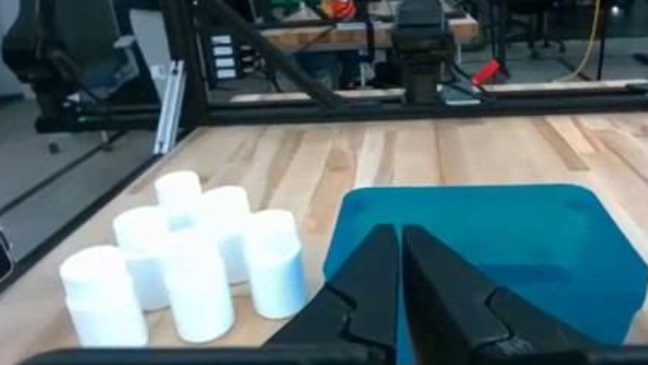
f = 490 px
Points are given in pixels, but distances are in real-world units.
The straight-line distance between the point at (485, 209) and the point at (525, 329) is 339 mm.
The straight-line distance between the point at (287, 129) and the point at (306, 95) is 123 mm.
The straight-line distance between the point at (48, 129) and the point at (80, 99) is 72 mm.
